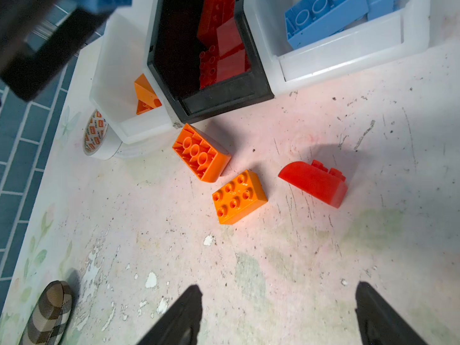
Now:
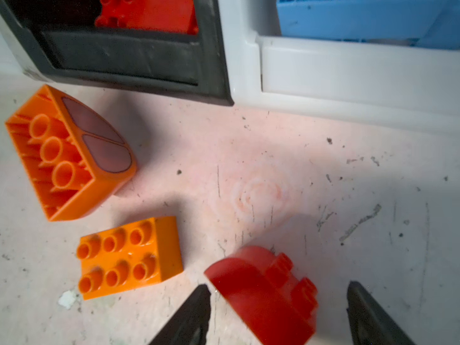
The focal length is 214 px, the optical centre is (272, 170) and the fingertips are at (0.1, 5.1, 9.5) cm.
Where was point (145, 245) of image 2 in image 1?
[245, 183]
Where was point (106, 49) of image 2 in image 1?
[210, 95]
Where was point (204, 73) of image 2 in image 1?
[257, 86]
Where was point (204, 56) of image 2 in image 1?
[255, 77]
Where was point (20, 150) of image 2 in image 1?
[181, 156]
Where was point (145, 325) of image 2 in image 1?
[253, 239]
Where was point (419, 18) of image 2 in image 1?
[356, 8]
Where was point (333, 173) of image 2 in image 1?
[341, 115]
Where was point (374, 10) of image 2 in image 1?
[332, 17]
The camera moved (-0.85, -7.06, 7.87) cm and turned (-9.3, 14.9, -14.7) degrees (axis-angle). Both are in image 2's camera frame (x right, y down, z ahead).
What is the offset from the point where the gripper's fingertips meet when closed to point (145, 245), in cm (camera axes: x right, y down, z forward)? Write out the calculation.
Match in image 1: (245, 183)
Lens distortion: small
Corrected for the turn = (245, 183) rotated by (9.3, -14.9, 14.7) degrees = (187, 133)
Parallax in y = 133 − 245 = -112 px
Pixels from centre = 133 − 170 = -37 px
Depth = (focal length × move down − pixels from centre × move ahead) / parallax = (214 × (-7.06) − (-37) × 7.87) / (-112) = (-1510.84 − (-291.19)) / (-112) = -1219.65 / (-112) = 10.9 cm
Right of the camera ≈ -6.5 cm
Down from the camera ≈ 3.6 cm
From the fingertips = (right, down, depth) − fingertips = (-6.5, 3.6, 10.9) − (0.1, 5.1, 9.5) = (-6.6, -1.5, 1.4) cm
Between the fingers? no
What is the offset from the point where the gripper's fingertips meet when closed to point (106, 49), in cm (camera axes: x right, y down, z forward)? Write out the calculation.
Match in image 1: (210, 95)
Lens distortion: small
Corrected for the turn = (210, 95) rotated by (9.3, -14.9, 14.7) degrees = (167, 18)
Parallax in x = 167 − 106 = 61 px
Pixels from centre = 167 − 272 = -105 px
Depth = (focal length × move right − pixels from centre × move ahead) / parallax = (214 × (-0.85) − (-105) × 7.87) / 61 = (-181.9 − (-826.35)) / 61 = 644.45 / 61 = 10.6 cm
Right of the camera ≈ -8.3 cm
Down from the camera ≈ -5.6 cm
From the fingertips = (right, down, depth) − fingertips = (-8.3, -5.6, 10.6) − (0.1, 5.1, 9.5) = (-8.4, -10.7, 1.1) cm
Between the fingers? no
